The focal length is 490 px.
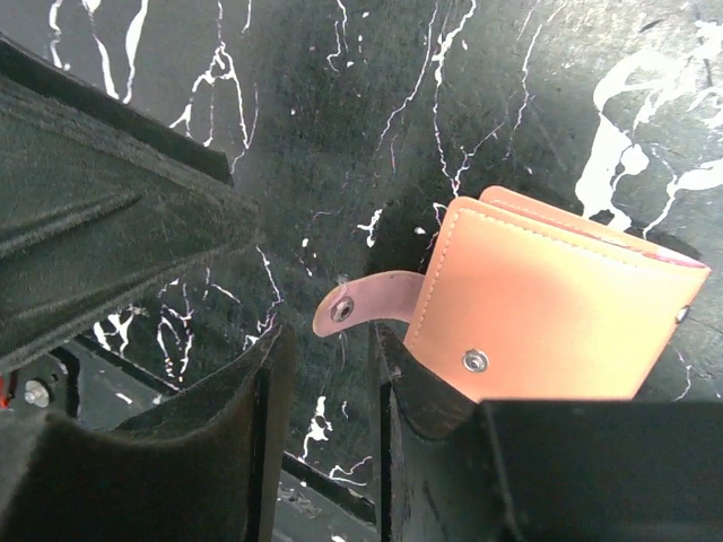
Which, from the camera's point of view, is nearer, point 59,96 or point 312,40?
point 59,96

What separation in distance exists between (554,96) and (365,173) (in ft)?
0.230

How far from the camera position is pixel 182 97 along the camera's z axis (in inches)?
8.22

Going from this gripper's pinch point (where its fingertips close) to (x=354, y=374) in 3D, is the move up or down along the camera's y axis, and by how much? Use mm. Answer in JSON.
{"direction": "down", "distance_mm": 27}

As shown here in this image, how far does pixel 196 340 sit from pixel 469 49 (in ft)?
0.609

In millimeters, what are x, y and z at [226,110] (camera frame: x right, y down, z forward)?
(-56, -67, 202)

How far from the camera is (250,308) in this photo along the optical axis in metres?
0.230

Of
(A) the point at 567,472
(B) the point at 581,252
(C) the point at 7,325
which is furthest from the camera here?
(B) the point at 581,252

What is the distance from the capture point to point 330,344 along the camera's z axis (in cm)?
21.9

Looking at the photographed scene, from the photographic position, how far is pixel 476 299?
0.541ft

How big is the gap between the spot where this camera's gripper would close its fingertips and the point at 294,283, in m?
0.071

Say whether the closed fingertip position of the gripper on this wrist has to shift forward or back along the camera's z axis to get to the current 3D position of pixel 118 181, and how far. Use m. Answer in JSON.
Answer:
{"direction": "back", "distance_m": 0.040}

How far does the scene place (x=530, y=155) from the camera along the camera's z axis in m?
0.164

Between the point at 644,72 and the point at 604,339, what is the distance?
81mm

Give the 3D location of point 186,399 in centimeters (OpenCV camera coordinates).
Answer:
(-3.1, 2.3, 8.6)

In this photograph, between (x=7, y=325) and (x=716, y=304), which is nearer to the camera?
(x=7, y=325)

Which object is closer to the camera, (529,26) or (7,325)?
(7,325)

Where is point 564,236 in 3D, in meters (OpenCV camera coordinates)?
(0.063, -0.011, 0.153)

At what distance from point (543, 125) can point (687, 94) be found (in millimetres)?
40

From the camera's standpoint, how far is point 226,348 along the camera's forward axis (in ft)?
0.801

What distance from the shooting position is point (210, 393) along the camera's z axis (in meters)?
0.088

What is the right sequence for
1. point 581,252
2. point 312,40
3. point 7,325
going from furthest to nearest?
point 312,40 → point 581,252 → point 7,325

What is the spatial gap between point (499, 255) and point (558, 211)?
0.089ft

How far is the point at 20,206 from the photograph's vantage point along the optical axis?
3.97 inches

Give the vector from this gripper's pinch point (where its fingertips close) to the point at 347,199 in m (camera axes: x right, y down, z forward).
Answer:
(0.005, -0.047, 0.045)

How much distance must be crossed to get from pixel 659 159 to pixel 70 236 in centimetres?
16.5

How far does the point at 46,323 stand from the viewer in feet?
0.355
